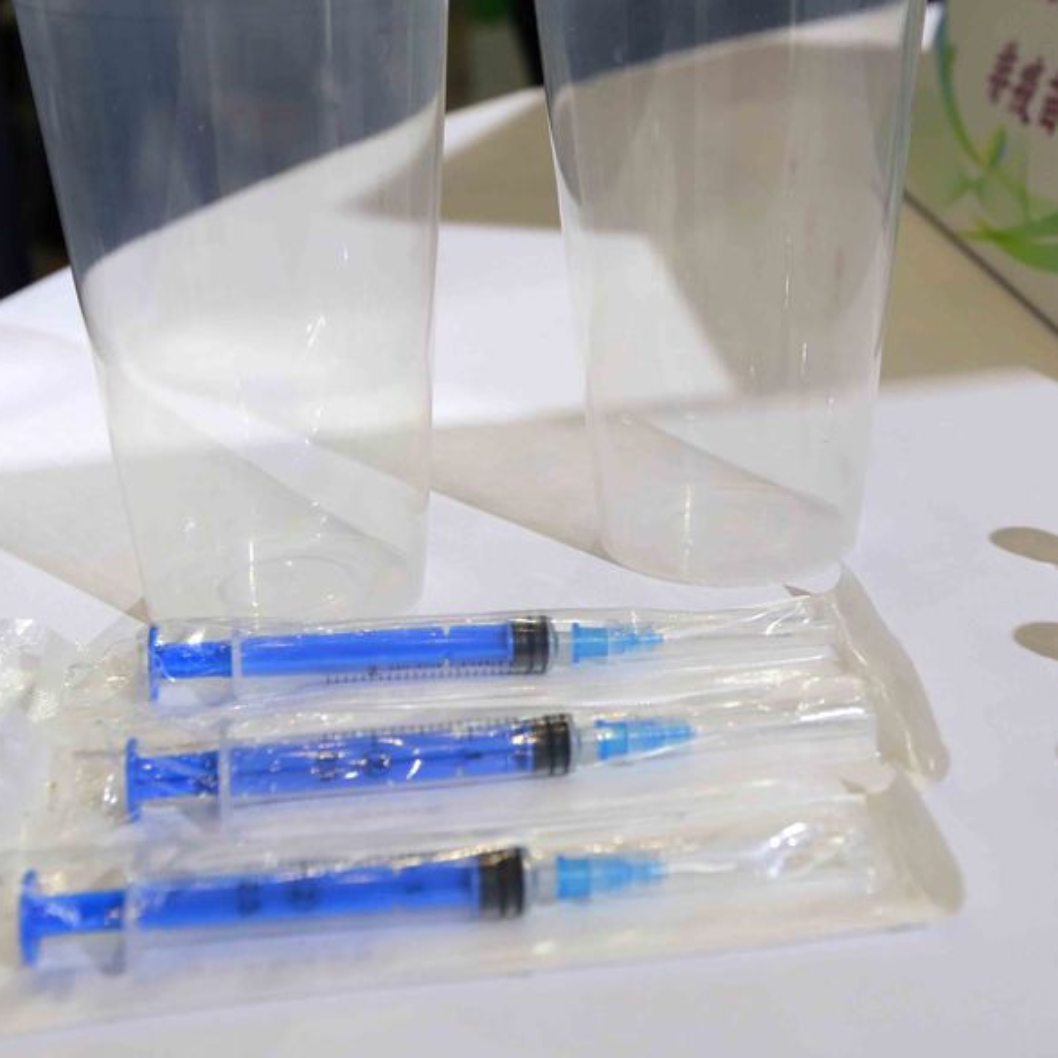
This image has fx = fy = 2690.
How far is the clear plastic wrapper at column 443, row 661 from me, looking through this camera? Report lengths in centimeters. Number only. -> 47.2
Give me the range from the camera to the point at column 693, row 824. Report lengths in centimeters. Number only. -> 43.6
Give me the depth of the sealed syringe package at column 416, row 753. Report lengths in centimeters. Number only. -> 44.5
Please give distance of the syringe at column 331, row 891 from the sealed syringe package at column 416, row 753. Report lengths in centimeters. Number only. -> 3.5
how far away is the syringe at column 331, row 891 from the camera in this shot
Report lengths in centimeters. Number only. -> 41.7
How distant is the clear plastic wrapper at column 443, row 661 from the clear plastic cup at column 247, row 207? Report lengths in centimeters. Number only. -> 9.3
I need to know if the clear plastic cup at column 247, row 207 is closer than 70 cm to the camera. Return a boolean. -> true
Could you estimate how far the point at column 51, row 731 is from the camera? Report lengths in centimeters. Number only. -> 45.4
